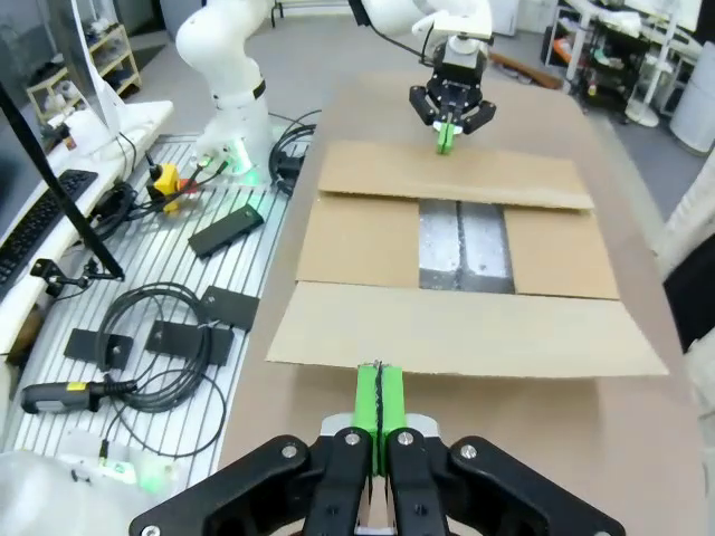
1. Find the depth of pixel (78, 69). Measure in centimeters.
Approx. 61.7 centimeters
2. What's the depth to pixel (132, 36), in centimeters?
Approx. 373.0 centimeters
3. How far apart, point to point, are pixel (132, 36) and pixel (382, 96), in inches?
Approx. 186.6 inches
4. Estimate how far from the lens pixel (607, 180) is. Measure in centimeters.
Approx. 65.3 centimeters
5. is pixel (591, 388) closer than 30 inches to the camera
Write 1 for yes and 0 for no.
1
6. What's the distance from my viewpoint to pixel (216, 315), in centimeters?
Approx. 65.6 centimeters
